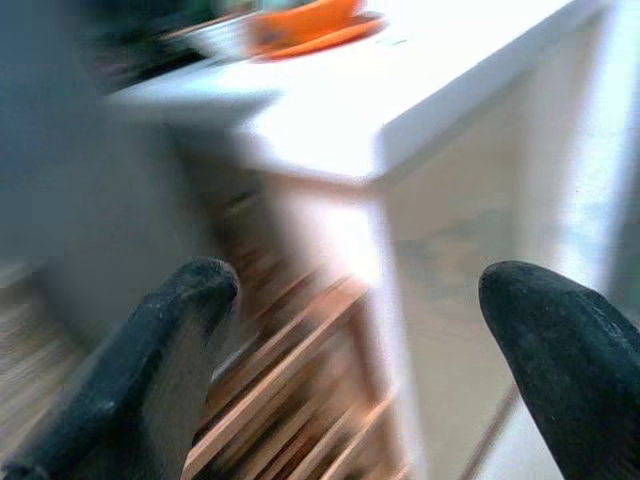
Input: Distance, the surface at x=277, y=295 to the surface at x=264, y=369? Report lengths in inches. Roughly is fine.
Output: 4 in
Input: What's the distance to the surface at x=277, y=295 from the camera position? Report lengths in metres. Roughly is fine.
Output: 0.42 m
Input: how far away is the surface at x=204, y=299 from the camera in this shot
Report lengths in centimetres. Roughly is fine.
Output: 8 cm
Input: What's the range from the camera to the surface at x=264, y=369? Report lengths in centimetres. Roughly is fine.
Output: 35 cm
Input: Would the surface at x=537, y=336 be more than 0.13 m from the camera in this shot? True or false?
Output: False
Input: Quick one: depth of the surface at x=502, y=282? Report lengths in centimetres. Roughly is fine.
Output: 9 cm
